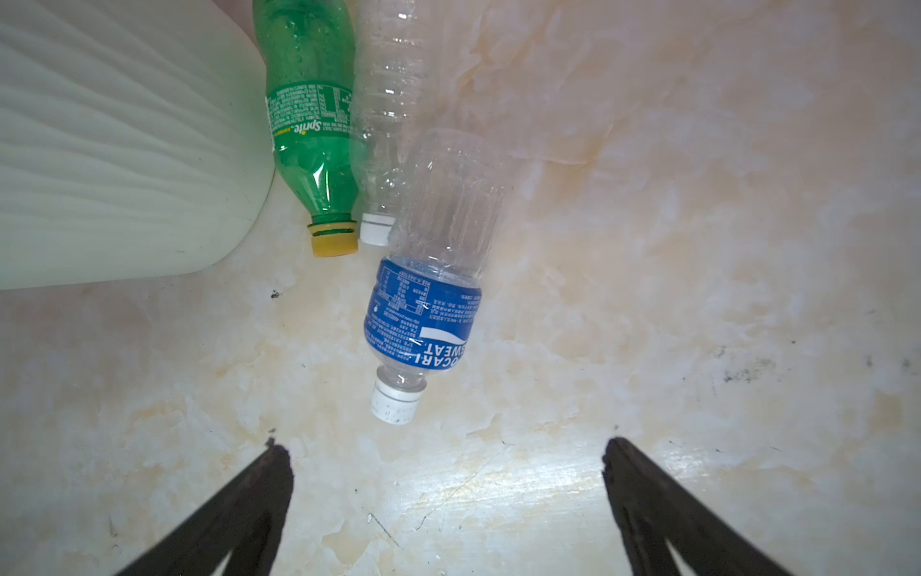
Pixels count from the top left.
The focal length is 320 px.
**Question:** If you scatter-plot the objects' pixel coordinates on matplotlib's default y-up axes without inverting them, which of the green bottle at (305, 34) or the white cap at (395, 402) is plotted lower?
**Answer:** the green bottle

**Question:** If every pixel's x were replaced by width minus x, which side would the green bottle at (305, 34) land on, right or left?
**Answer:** right

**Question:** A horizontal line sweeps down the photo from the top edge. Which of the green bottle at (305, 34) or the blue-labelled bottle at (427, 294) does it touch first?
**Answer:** the green bottle

